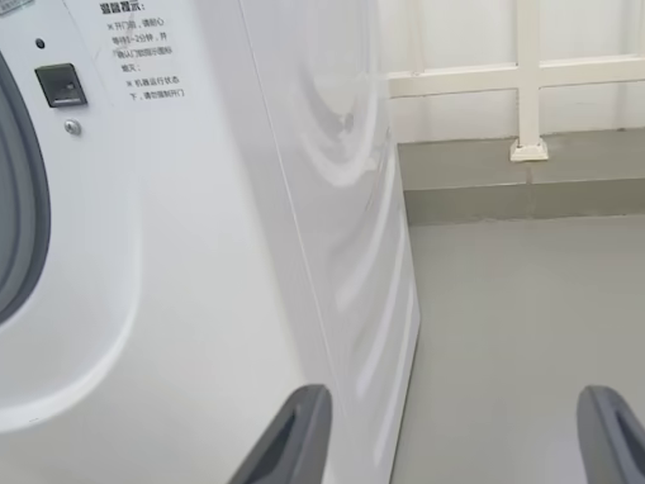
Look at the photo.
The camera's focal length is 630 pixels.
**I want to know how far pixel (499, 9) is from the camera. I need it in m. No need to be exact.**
About 1.07 m from the camera.

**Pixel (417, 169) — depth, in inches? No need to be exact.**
Roughly 47 in from the viewpoint.

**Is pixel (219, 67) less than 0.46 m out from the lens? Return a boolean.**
True

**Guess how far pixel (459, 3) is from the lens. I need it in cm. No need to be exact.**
Roughly 109 cm.

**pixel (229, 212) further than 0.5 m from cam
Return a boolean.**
False

